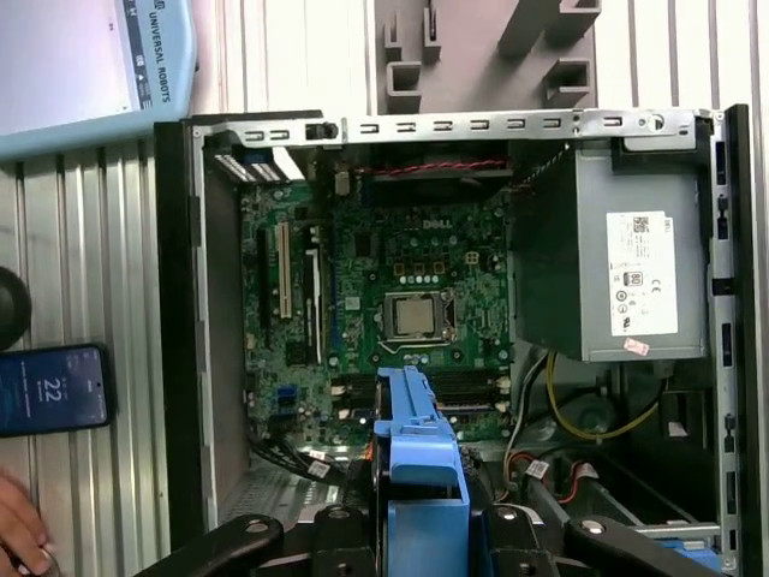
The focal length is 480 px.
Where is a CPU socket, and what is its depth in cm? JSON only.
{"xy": [417, 319], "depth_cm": 43.4}
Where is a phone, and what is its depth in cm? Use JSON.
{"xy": [54, 390], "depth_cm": 44.0}
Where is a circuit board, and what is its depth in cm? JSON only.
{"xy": [356, 287], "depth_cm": 43.7}
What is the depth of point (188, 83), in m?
0.42
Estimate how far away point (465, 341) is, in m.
0.44
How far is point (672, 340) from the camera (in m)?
0.30
